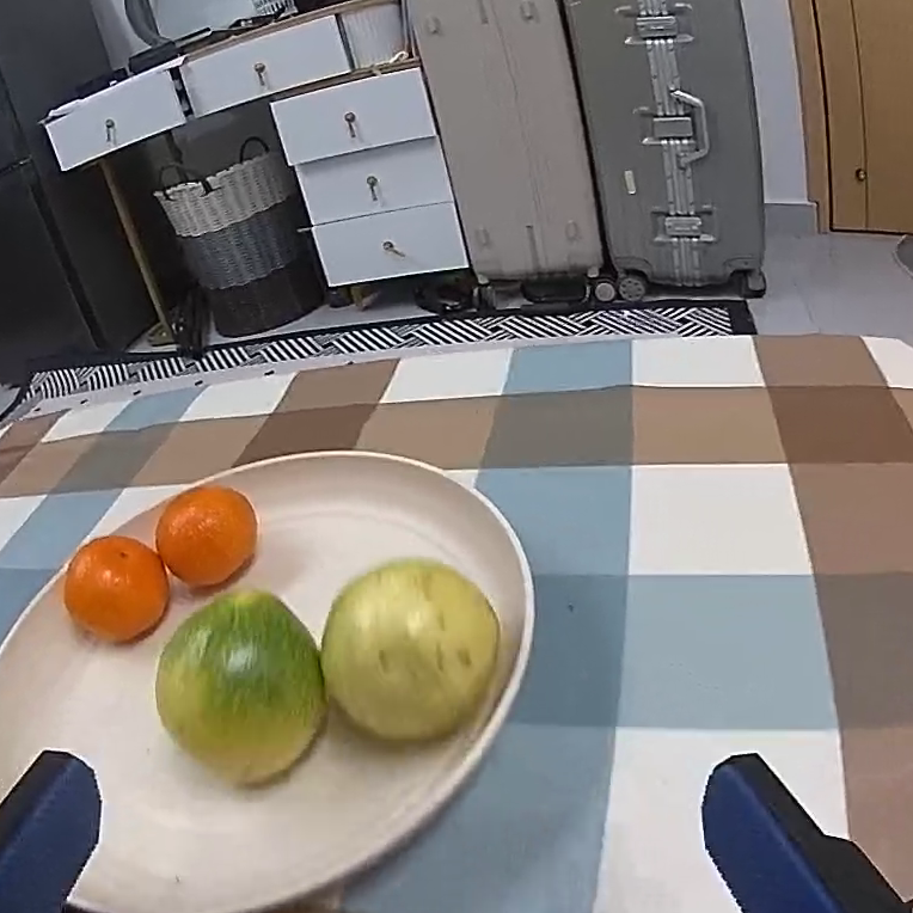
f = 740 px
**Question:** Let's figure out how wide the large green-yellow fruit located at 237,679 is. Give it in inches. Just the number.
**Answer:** 2.2

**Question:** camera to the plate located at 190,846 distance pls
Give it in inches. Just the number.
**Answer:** 8.6

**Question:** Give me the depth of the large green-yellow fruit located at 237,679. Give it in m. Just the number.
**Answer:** 0.216

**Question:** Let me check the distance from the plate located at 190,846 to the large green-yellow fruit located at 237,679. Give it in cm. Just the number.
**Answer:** 6.0

